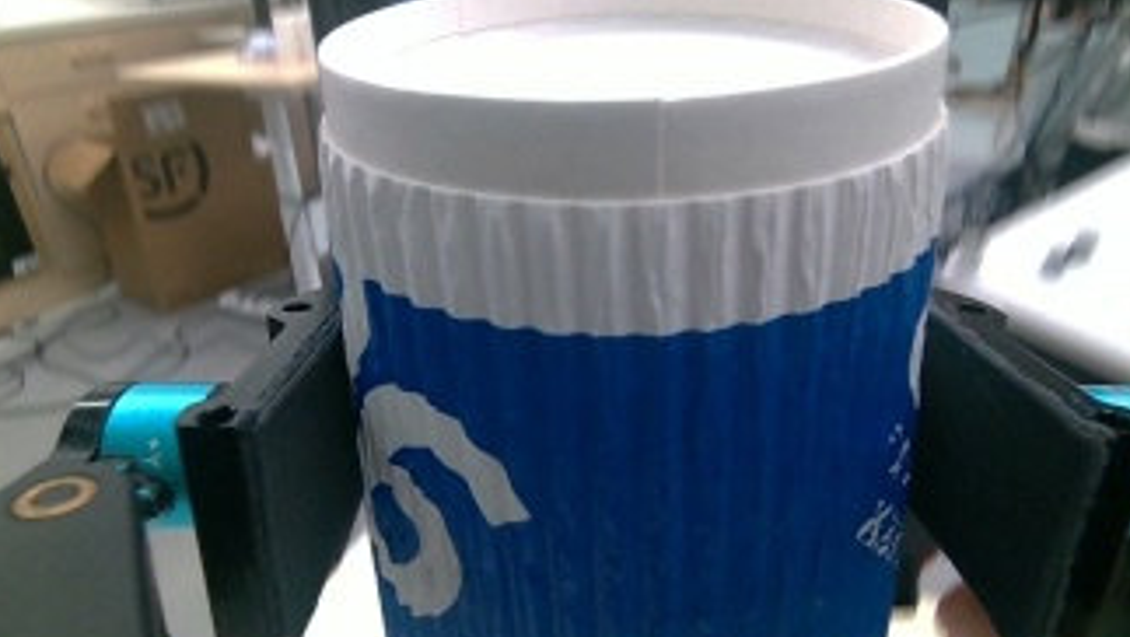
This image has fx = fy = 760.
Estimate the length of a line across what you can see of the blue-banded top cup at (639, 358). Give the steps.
Actual span ≈ 5.8 cm
Edges: (348, 358), (918, 358)
Span in the image = 918 − 348 = 570 px
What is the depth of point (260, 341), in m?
2.146
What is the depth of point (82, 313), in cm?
234.4
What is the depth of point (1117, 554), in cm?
7.0
